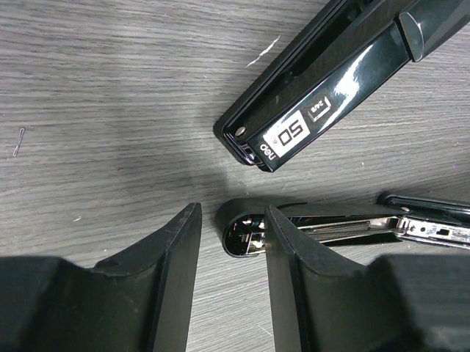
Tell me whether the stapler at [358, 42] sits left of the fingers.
No.
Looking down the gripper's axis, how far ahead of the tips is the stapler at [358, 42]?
1.6 inches forward.
